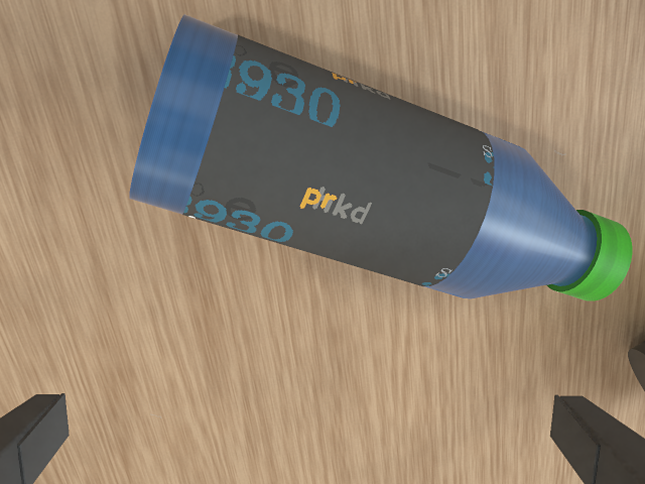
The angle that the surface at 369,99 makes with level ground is 67°.
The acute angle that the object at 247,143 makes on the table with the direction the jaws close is 21°.
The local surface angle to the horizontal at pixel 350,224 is 16°.
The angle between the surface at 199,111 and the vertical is 70°.
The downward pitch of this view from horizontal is 64°.
